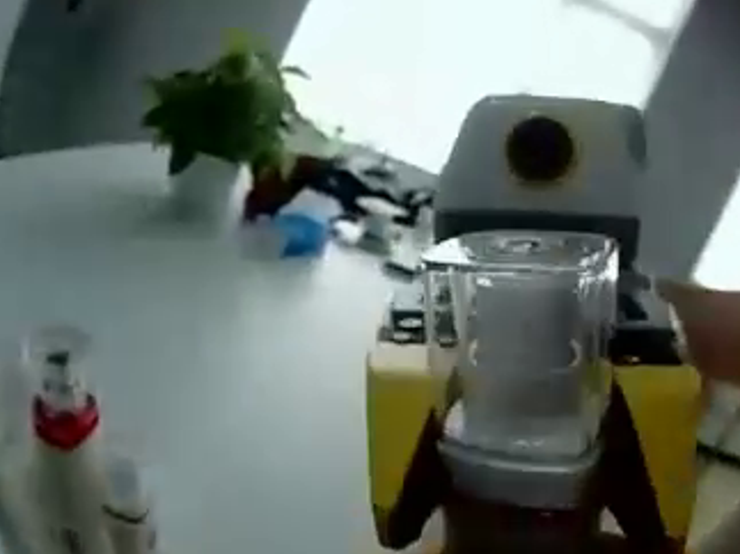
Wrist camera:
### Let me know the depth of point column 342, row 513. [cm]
38.3 cm

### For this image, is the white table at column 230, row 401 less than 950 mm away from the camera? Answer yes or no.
yes

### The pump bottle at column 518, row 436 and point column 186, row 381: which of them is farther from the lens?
point column 186, row 381

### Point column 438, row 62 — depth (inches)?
82.6 in

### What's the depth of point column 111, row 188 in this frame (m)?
0.966 m

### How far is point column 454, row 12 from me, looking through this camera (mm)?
2010 mm

